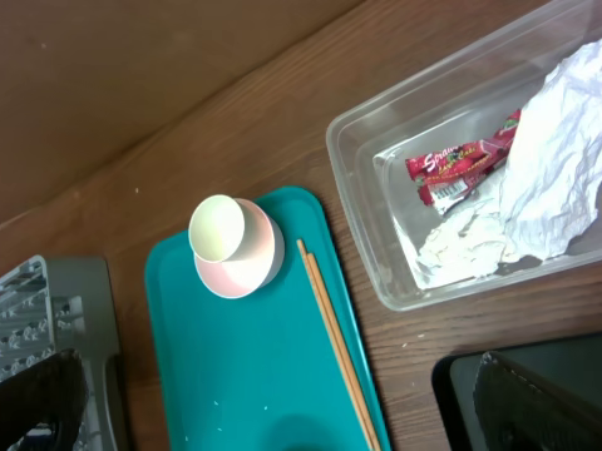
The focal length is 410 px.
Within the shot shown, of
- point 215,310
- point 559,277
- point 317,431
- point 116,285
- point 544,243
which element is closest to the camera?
point 544,243

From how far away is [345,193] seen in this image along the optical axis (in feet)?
1.216

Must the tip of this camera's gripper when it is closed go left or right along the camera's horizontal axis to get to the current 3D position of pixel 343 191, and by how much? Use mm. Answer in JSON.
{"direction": "right", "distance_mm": 43}

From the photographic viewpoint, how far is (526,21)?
0.320 m

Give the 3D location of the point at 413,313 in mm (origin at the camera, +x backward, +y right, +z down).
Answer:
(-433, 117, 93)

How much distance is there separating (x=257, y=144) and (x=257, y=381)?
1.014 ft

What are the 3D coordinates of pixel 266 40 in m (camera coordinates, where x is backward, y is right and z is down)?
(-0.521, -0.045, -0.239)

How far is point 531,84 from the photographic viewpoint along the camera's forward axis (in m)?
0.407

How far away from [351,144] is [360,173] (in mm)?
55

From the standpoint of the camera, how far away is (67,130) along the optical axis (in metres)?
0.587

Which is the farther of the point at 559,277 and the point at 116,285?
the point at 116,285

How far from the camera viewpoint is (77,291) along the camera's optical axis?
1.989 feet

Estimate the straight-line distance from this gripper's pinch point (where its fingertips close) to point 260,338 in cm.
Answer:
43.3

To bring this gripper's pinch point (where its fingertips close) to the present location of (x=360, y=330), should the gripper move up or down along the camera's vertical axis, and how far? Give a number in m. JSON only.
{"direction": "down", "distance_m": 0.082}

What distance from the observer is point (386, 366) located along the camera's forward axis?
17.25 inches

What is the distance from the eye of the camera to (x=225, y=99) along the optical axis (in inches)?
23.22

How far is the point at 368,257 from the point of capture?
35.7 cm

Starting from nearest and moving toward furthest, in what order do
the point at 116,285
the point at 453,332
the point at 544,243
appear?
the point at 544,243 → the point at 453,332 → the point at 116,285

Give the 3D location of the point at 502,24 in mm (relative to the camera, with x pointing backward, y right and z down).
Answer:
(-427, 207, -208)

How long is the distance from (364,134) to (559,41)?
18.7 cm

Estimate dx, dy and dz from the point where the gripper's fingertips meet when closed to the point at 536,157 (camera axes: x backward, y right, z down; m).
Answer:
(-0.255, 0.202, -0.092)

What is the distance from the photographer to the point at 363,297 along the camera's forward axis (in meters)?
0.460

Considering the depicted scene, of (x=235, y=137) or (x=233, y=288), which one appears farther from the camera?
(x=235, y=137)

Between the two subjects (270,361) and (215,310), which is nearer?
(270,361)

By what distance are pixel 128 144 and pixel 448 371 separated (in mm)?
576

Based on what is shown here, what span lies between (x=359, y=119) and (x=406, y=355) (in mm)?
245

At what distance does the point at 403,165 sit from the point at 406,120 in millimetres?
51
